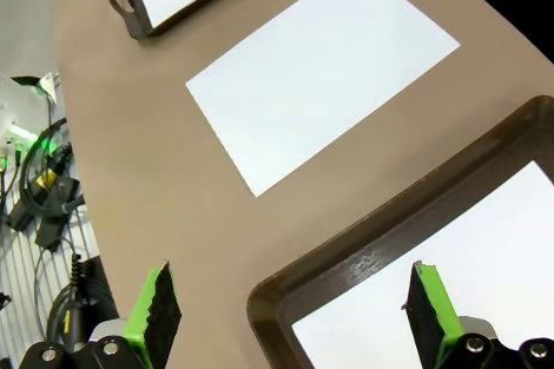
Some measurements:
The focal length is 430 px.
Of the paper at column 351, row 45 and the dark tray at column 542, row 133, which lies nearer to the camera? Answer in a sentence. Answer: In the comparison between the paper at column 351, row 45 and the dark tray at column 542, row 133, the closer to the camera is the dark tray.
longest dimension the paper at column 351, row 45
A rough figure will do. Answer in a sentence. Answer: End to end, the paper at column 351, row 45 spans about 12 inches.
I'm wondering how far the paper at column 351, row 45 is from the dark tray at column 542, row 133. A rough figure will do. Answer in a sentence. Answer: The Euclidean distance from the dark tray at column 542, row 133 to the paper at column 351, row 45 measures 10 inches.
